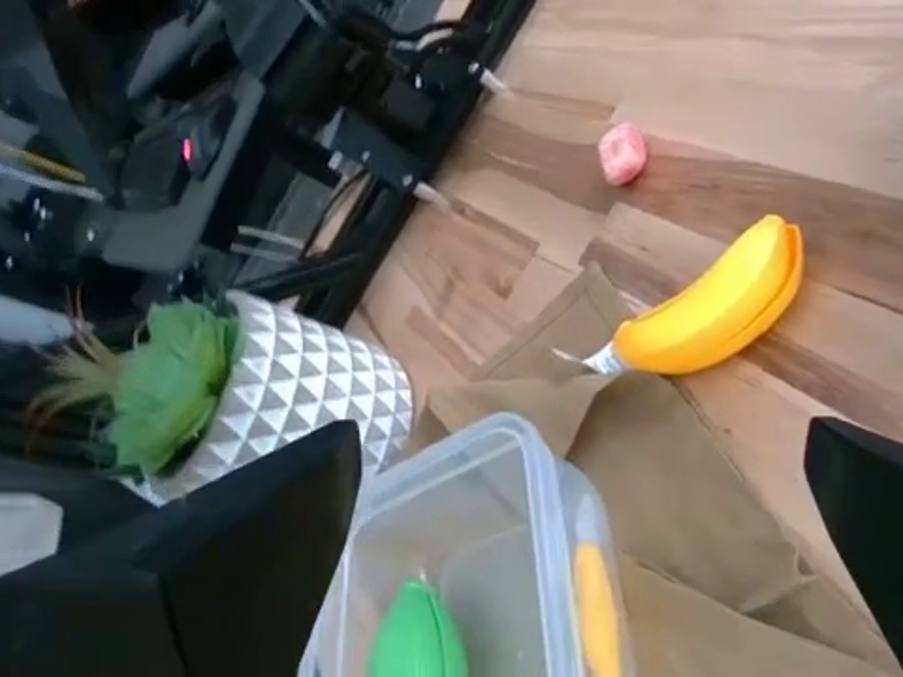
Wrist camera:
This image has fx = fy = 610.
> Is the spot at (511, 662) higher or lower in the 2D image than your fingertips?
lower
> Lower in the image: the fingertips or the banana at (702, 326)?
the fingertips
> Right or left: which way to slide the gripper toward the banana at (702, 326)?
right
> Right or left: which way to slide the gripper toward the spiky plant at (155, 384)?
left
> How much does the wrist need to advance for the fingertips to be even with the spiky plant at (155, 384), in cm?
21.1 centimetres
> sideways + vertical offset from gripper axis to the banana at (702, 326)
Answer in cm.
right by 6.0 centimetres, down by 2.9 centimetres
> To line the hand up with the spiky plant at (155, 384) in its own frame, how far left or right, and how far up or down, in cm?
left by 22.2 centimetres, down by 8.6 centimetres
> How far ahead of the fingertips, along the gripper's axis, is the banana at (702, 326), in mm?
148 millimetres
